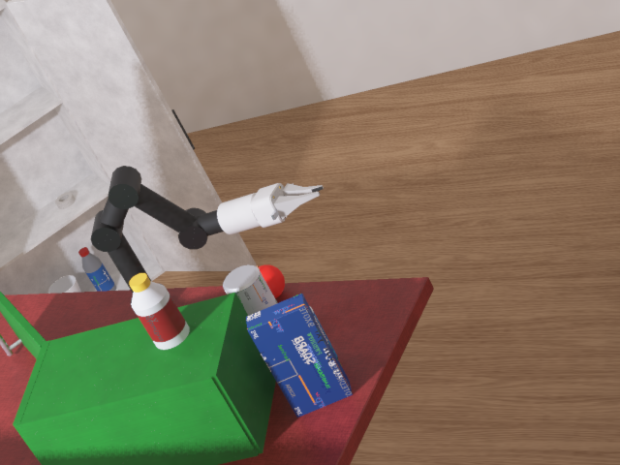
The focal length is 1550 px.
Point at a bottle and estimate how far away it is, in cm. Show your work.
Pixel: (158, 312)
Endpoints: (135, 275), (176, 344)
Span in the image = √((176 - 135)² + (344 - 275)²) = 80 px
Real span ≈ 12.6 cm
Distance from the camera = focal length × real span / span in the image = 1550 × 12.6 / 80 = 244.1 cm
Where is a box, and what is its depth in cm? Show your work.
Pixel: (298, 355)
Endpoints: (271, 370), (326, 340)
Span in the image = √((326 - 271)² + (370 - 340)²) = 63 px
Real span ≈ 9.7 cm
Distance from the camera = focal length × real span / span in the image = 1550 × 9.7 / 63 = 238.7 cm
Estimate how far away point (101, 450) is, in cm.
240.1
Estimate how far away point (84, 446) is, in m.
2.399
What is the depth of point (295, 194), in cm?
268.6
